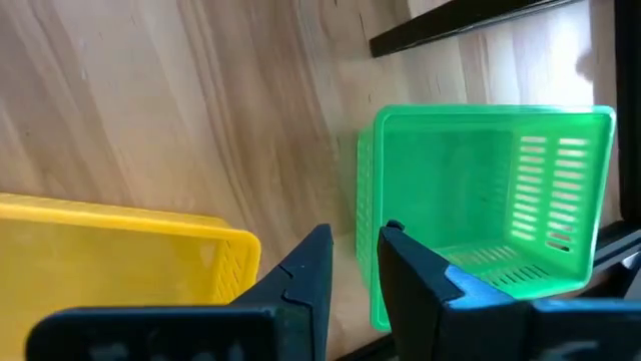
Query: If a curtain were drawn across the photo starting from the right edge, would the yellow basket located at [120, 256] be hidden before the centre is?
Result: no
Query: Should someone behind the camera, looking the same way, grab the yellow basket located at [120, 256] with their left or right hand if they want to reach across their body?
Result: right
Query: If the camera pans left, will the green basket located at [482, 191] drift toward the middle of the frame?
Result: no
